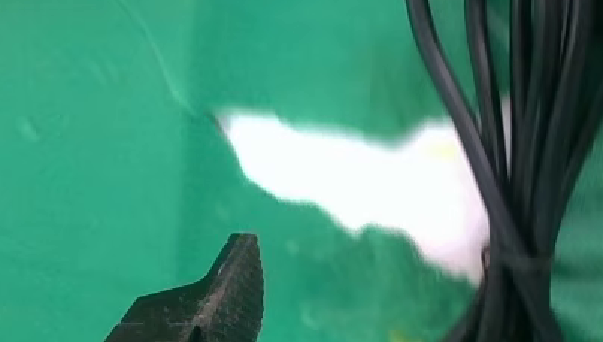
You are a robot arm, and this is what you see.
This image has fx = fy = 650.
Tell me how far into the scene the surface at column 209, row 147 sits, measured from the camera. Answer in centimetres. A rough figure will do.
25 cm
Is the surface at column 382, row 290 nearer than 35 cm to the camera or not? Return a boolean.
true
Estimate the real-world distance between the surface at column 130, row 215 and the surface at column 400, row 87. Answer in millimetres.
116 mm
